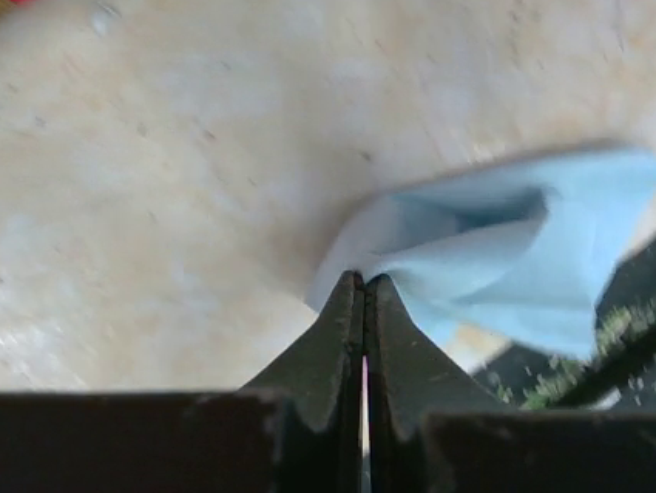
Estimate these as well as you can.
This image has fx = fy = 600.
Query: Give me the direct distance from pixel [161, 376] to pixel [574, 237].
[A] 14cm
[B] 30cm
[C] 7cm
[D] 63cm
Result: [A] 14cm
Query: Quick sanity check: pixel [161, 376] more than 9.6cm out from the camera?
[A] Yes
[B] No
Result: [A] Yes
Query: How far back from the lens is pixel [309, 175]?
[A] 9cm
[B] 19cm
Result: [B] 19cm
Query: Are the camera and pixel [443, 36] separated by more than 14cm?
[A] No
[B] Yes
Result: [B] Yes
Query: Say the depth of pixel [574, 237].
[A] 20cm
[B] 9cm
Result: [A] 20cm
